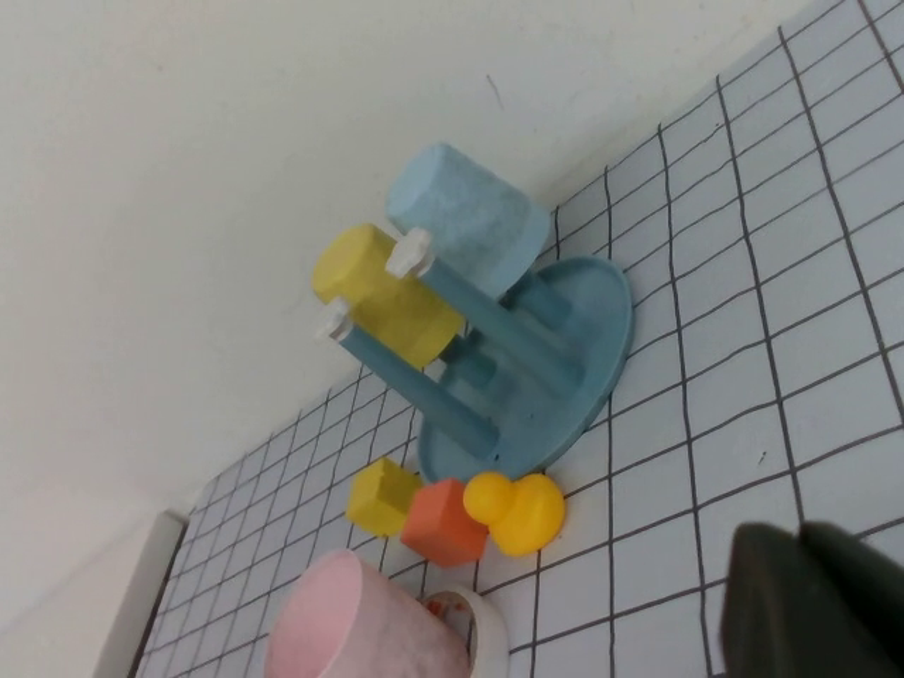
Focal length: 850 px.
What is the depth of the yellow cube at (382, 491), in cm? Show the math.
Real size: about 5.0 cm
Opposite edges: (365, 530), (396, 463)
Size in the image = sqrt((396 - 365)^2 + (530 - 463)^2) = 74 px
Depth = focal length * real size / size in the image = 850 * 5.0 / 74 = 57.4 cm
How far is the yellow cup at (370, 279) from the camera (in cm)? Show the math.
Real size: about 10.3 cm
Opposite edges: (327, 247), (450, 339)
Size in the image = sqrt((450 - 327)^2 + (339 - 247)^2) = 154 px
Depth = focal length * real size / size in the image = 850 * 10.3 / 154 = 56.9 cm
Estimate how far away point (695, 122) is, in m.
0.537
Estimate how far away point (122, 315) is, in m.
0.770
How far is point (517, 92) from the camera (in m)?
0.573
